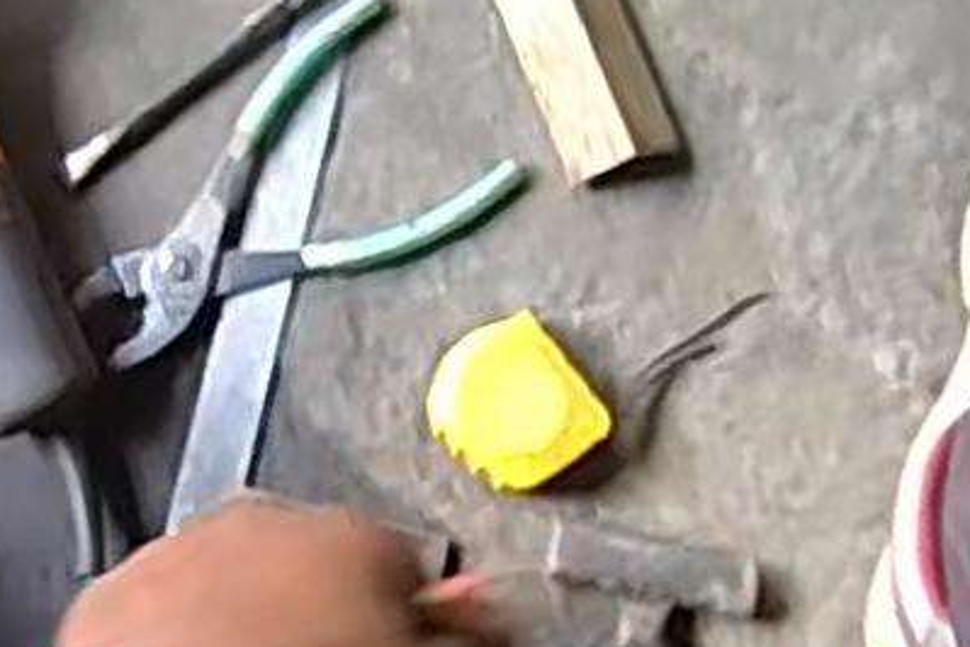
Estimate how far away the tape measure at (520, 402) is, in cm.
71.7
